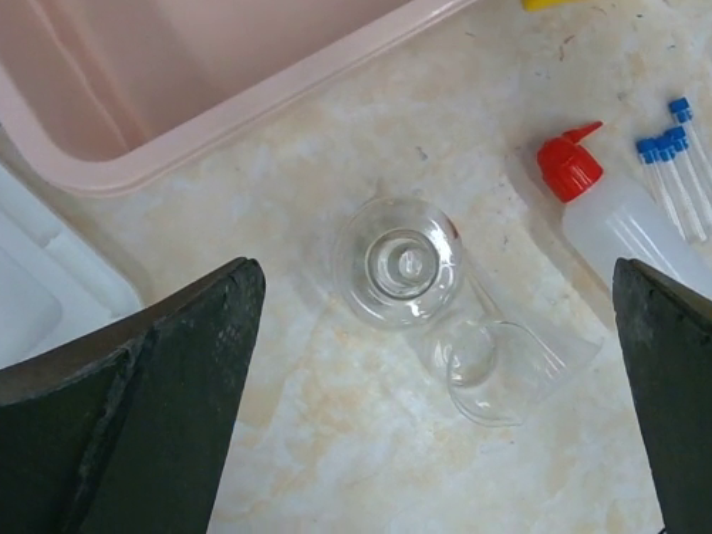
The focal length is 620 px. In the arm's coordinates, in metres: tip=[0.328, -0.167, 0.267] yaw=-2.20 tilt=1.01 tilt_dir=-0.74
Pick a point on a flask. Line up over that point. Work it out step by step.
Flask: at (388, 257)
Where the gripper would land: (374, 272)
Error right in the image ≈ 0.007 m
Error up in the image ≈ 0.008 m
Image right, in the arm's axes = (cos(yaw), sin(yaw)) = (cos(-2.20), sin(-2.20)) = (-0.589, -0.808)
Image up, in the arm's axes = (-sin(yaw), cos(yaw)) = (0.808, -0.589)
Move = error right × image right + error up × image up = 0.007 × (-0.589, -0.808) + 0.008 × (0.808, -0.589) = (0.002, -0.010) m
New position = tip + move = (0.328, -0.167) + (0.002, -0.010) = (0.330, -0.177) m
Length of the move = √(0.002² + (-0.010)²) = 0.010 m
Lined up before the move (within 0.02 m)? 0.010 < 0.02, so yes
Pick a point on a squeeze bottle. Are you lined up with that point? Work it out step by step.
Squeeze bottle: at (633, 233)
Where the gripper would land: (374, 272)
Error right in the image ≈ 0.163 m
Error up in the image ≈ 0.024 m
Image right, in the arm's axes = (cos(yaw), sin(yaw)) = (cos(-2.20), sin(-2.20)) = (-0.589, -0.808)
Image up, in the arm's axes = (-sin(yaw), cos(yaw)) = (0.808, -0.589)
Move = error right × image right + error up × image up = 0.163 × (-0.589, -0.808) + 0.024 × (0.808, -0.589) = (-0.077, -0.146) m
New position = tip + move = (0.328, -0.167) + (-0.077, -0.146) = (0.251, -0.313) m
Length of the move = √((-0.077)² + (-0.146)²) = 0.165 m
Lined up (within 0.02 m)? 0.165 ≥ 0.02, so no
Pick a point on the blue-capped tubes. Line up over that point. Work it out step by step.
Blue-capped tubes: at (680, 165)
Where the gripper would land: (374, 272)
Error right in the image ≈ 0.228 m
Error up in the image ≈ 0.078 m
Image right, in the arm's axes = (cos(yaw), sin(yaw)) = (cos(-2.20), sin(-2.20)) = (-0.589, -0.808)
Image up, in the arm's axes = (-sin(yaw), cos(yaw)) = (0.808, -0.589)
Move = error right × image right + error up × image up = 0.228 × (-0.589, -0.808) + 0.078 × (0.808, -0.589) = (-0.071, -0.230) m
New position = tip + move = (0.328, -0.167) + (-0.071, -0.230) = (0.257, -0.397) m
Length of the move = √((-0.071)² + (-0.230)²) = 0.241 m
Lined up before the move (within 0.02 m)? 0.241 ≥ 0.02, so no
